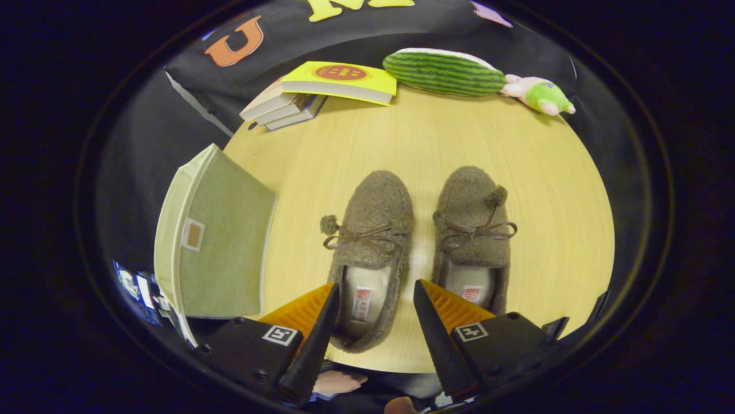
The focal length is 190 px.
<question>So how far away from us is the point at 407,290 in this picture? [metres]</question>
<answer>0.194 metres.</answer>
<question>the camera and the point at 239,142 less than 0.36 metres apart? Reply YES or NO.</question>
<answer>NO.</answer>
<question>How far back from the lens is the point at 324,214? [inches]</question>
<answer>10.9 inches.</answer>
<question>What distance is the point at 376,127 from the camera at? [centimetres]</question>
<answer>33.8 centimetres.</answer>
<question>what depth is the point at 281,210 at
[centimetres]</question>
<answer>30.6 centimetres.</answer>
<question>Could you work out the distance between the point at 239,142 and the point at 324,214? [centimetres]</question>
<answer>57.2 centimetres.</answer>
